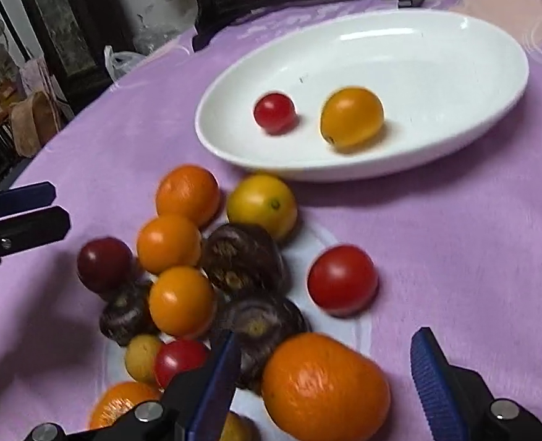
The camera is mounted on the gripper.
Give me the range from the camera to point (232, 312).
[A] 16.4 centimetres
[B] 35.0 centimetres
A
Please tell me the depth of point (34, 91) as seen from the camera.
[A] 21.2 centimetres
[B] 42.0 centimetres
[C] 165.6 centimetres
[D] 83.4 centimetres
C
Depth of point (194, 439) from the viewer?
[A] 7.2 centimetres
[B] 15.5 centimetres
A
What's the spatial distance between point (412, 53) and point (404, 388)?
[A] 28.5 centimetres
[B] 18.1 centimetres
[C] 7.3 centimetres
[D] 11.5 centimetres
A
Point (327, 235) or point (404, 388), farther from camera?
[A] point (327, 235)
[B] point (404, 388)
A
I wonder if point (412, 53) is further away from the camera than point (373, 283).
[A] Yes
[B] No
A
